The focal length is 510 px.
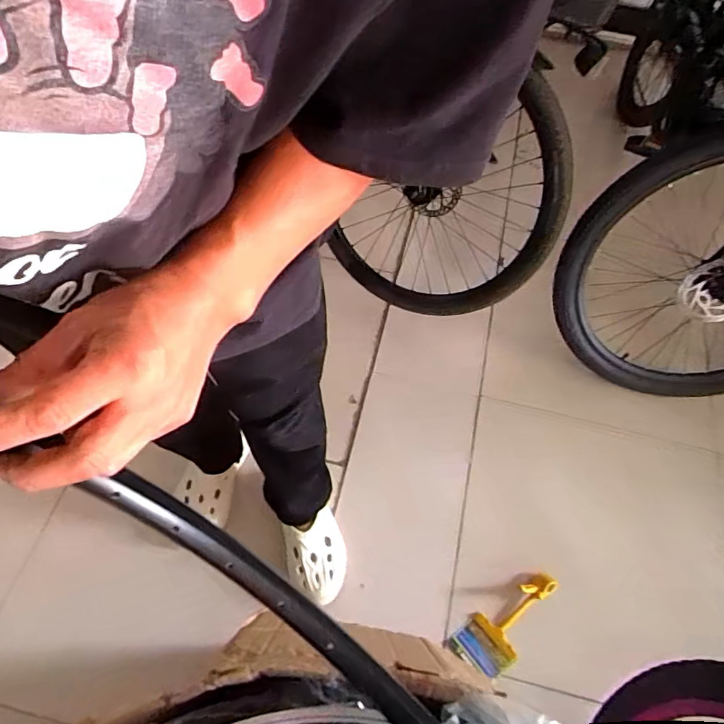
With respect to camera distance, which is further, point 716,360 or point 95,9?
point 716,360

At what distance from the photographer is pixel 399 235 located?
1303mm

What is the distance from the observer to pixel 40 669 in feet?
3.350

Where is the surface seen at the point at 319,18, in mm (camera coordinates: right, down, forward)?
(-20, -162, 239)

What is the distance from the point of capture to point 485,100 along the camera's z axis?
301 mm

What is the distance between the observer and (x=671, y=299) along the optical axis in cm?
125.1

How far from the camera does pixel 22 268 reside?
28.5cm

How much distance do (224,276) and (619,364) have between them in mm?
1296

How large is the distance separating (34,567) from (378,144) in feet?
4.027

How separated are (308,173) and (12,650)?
1213mm

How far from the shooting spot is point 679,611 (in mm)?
1074

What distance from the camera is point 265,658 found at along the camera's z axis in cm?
46.0

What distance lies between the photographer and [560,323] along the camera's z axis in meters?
1.339

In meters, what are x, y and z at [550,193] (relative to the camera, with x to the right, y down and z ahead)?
(0.391, -0.349, 1.049)

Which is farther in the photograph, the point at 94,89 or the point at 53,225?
the point at 53,225

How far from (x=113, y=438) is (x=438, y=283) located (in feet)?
3.568

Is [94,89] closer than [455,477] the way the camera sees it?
Yes

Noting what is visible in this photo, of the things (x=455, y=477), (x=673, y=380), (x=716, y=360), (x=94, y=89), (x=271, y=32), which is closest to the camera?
(x=94, y=89)

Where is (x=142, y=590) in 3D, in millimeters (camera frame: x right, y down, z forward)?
(-471, 490, 1083)

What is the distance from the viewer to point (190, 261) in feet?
1.067

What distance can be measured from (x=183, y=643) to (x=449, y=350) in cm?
97.8

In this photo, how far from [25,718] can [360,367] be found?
0.997 metres

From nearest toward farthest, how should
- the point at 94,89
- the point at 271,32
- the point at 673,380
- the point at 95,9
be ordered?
the point at 95,9, the point at 94,89, the point at 271,32, the point at 673,380
